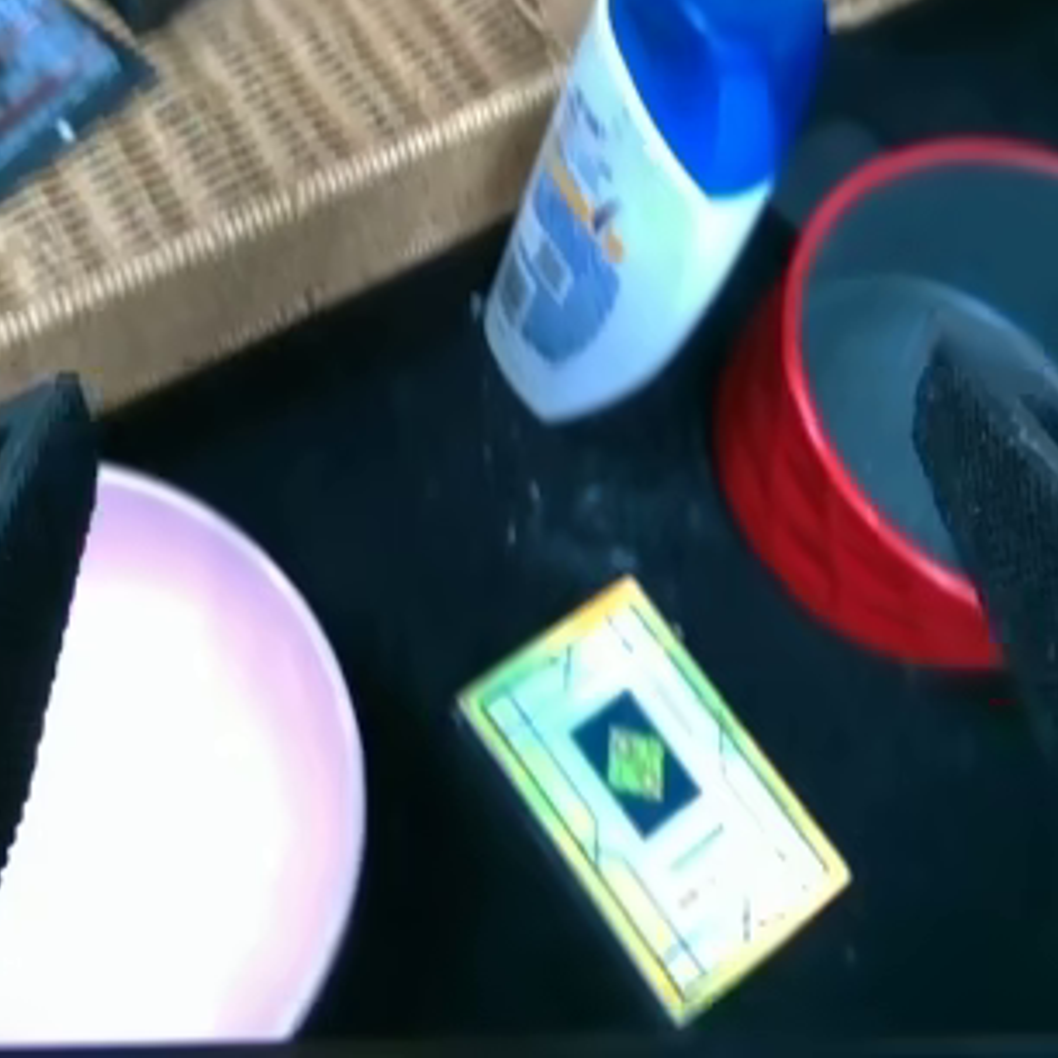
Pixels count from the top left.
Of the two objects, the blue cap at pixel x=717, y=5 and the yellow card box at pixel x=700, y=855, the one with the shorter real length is the blue cap.
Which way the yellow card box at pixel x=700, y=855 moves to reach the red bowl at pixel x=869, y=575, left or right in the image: right.
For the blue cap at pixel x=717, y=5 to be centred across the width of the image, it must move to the left.
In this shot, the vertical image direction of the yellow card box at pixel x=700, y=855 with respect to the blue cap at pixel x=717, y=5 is down.
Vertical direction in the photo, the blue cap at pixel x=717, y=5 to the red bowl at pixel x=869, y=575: down.
